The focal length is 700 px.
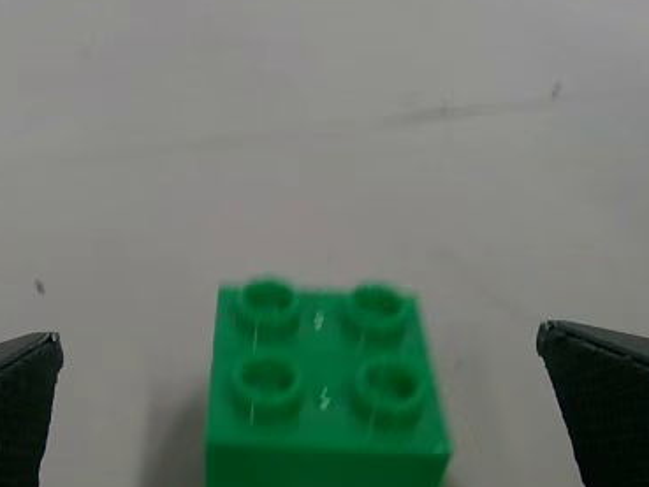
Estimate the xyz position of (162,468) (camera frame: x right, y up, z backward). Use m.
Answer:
(-0.030, -0.042, -0.123)

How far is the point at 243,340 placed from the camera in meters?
0.105

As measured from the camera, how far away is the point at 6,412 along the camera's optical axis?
74 mm

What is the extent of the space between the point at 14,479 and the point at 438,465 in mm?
54

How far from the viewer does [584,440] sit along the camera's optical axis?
0.093 m

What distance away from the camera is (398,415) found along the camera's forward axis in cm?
9.4

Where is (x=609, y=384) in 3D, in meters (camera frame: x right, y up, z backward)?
(0.035, -0.017, -0.087)

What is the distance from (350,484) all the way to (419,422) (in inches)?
0.50

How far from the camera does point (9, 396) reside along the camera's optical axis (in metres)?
0.076

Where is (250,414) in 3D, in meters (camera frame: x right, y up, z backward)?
(-0.010, -0.023, -0.092)

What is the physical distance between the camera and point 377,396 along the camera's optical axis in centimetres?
9.6

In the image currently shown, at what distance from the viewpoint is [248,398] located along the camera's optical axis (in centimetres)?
9.2

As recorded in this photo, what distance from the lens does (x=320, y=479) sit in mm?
94

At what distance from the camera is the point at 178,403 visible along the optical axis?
13.6 cm

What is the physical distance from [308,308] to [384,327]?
1.3 centimetres
